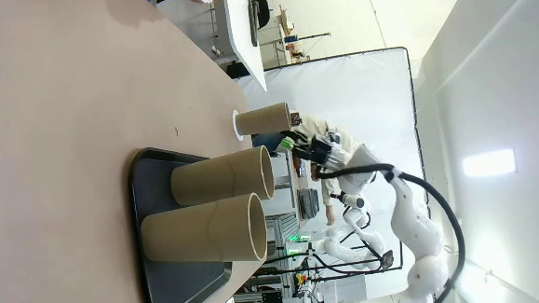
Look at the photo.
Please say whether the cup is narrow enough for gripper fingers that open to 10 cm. yes
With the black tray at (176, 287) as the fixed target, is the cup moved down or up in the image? down
